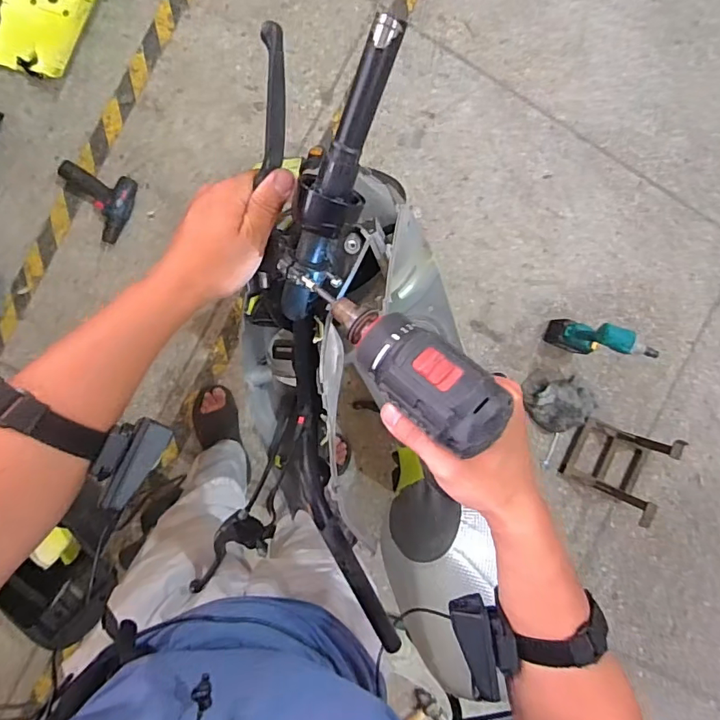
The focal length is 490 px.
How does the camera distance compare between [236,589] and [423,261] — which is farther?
[423,261]

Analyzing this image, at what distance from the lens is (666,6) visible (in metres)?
1.562

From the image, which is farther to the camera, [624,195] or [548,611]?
[624,195]

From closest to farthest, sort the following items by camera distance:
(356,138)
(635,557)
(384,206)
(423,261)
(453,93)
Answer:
1. (356,138)
2. (384,206)
3. (423,261)
4. (453,93)
5. (635,557)

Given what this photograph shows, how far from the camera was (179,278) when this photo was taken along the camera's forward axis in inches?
14.53

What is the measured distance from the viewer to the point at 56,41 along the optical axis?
1245mm

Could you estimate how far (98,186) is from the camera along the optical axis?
1.270 meters

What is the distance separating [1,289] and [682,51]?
218.9 centimetres

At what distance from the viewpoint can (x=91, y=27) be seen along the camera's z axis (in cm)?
126.4

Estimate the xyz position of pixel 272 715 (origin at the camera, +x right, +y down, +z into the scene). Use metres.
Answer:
(-0.062, 0.250, 0.349)

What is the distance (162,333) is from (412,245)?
812 mm

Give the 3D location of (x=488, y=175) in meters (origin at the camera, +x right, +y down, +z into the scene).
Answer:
(0.392, -0.571, 1.514)

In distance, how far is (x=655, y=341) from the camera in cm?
168.6

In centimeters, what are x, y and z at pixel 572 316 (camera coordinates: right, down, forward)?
(67.9, -14.4, 159.9)

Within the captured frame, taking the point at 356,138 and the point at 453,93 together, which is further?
the point at 453,93

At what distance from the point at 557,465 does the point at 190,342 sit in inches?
47.84

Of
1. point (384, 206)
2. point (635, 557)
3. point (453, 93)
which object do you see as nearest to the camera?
point (384, 206)

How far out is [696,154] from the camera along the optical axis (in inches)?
64.75

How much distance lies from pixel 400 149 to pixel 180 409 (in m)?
1.022

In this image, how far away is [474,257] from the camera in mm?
1521

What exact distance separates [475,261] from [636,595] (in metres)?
1.251

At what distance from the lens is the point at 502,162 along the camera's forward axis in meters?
1.522

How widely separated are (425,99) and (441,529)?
1255 mm
